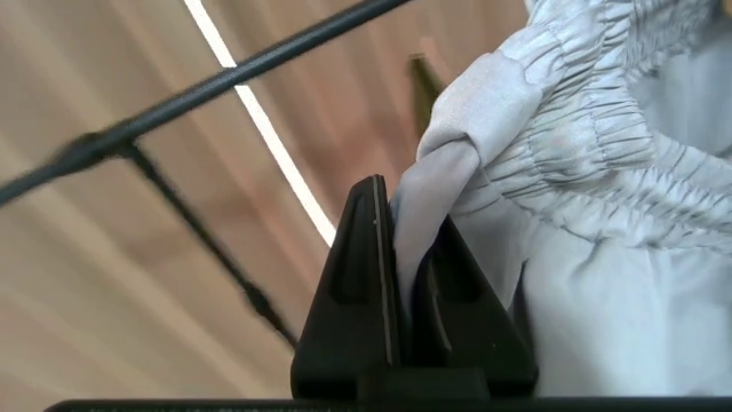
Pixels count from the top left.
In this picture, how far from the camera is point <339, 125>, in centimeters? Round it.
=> I'd estimate 65 centimeters.
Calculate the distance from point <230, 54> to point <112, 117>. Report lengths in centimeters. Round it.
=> I get 20 centimeters.
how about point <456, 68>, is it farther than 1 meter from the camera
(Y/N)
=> N
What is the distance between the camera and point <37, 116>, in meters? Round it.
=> About 0.53 meters from the camera.
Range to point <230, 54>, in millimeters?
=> Somewhere near 551 millimeters.
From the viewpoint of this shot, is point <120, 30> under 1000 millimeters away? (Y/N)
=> Y
